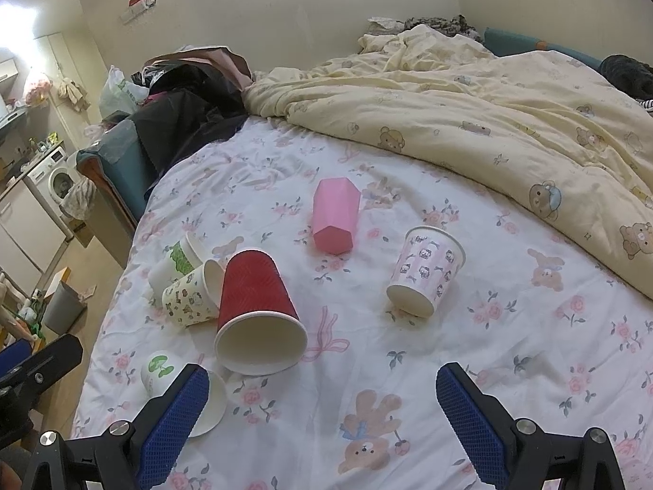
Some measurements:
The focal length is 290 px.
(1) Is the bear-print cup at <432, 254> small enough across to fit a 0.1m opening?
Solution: yep
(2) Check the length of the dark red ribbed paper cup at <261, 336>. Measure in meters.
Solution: 0.125m
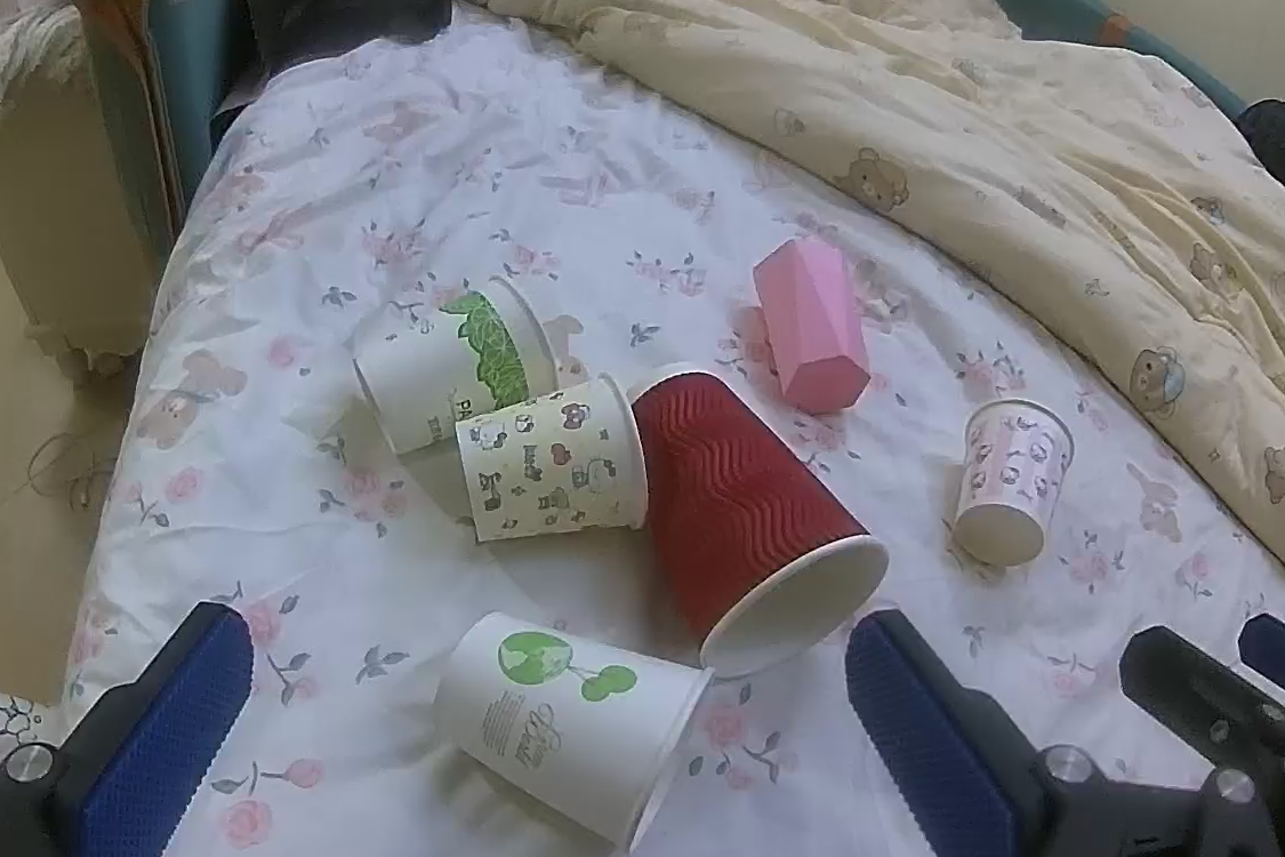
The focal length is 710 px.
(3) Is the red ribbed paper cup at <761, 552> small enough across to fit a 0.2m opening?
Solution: yep
